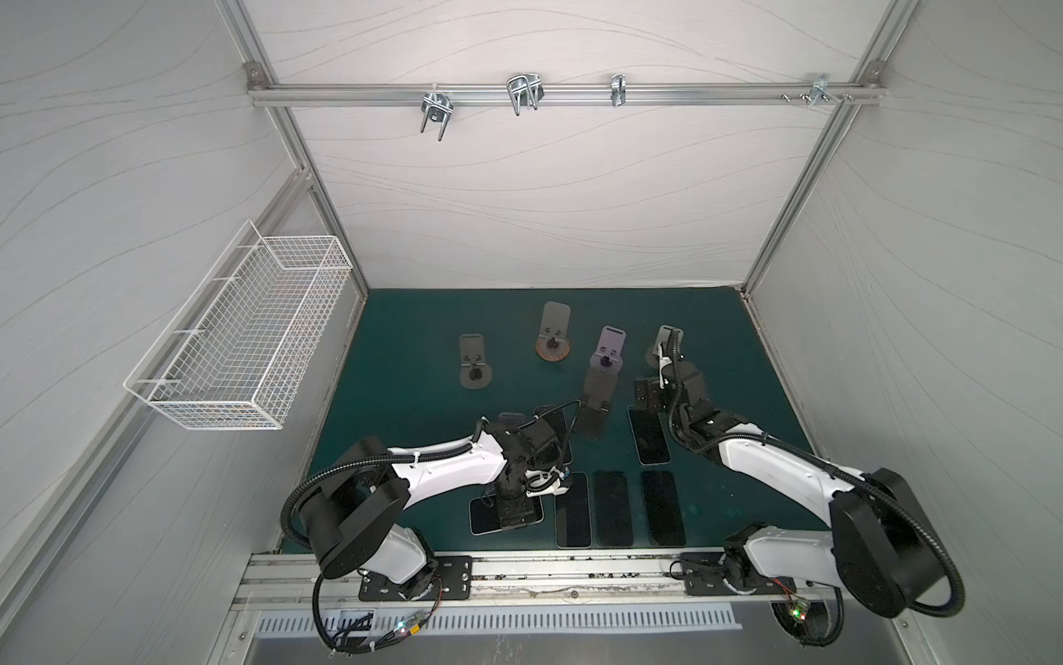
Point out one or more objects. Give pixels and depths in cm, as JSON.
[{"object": "grey round stand", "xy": [475, 374], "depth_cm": 105.9}]
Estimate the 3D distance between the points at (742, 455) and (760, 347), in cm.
64.2
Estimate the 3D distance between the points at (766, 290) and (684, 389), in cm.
75.0
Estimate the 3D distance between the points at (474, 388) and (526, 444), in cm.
38.3
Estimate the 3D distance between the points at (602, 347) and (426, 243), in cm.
57.5
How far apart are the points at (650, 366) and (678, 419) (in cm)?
39.4
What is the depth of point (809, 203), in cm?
102.4
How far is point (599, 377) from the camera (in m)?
0.909
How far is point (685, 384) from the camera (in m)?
0.665
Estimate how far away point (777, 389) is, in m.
1.038
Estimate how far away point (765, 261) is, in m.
1.177
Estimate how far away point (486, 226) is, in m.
1.108
